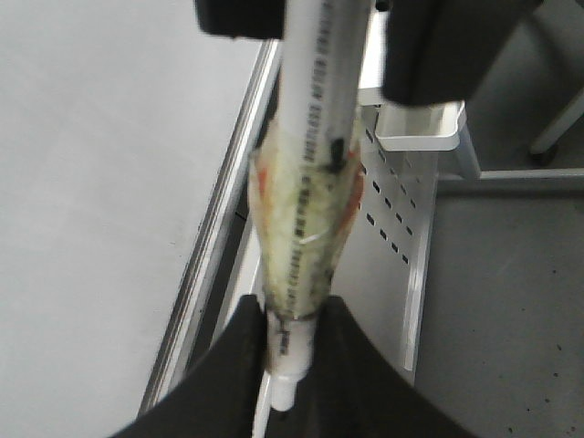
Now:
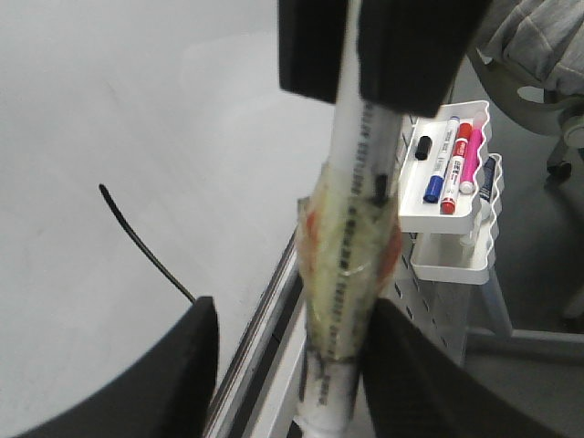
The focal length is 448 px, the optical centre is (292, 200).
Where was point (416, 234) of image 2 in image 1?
[380, 105]
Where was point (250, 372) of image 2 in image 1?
[199, 313]
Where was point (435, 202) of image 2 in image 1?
hidden
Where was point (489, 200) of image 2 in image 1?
hidden
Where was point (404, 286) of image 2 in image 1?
[370, 162]
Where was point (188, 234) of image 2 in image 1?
[79, 186]
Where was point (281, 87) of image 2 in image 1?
moved
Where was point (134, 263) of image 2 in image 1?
[6, 246]
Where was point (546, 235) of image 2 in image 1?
[518, 69]
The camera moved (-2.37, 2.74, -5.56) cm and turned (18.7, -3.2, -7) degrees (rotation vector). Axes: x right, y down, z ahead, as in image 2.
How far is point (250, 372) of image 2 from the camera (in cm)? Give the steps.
Same point in image 1: (199, 313)
Lens distortion: small
Without the rotation = (199, 313) rotated by (-18.7, 3.2, 7) degrees = (189, 473)
Parallax in y = 473 - 372 = 101 px
Pixels from centre = 473 - 200 = 273 px
Depth = (focal length * move down - pixels from centre * move ahead) / parallax = (448 * 2.74 - 273 * (-5.56)) / 101 = (1227.52 - (-1517.88)) / 101 = 2745.4 / 101 = 27.2 cm
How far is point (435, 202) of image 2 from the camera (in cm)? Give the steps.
Same point in image 1: hidden, so can't triangulate
Depth by eye: about 49.6 cm
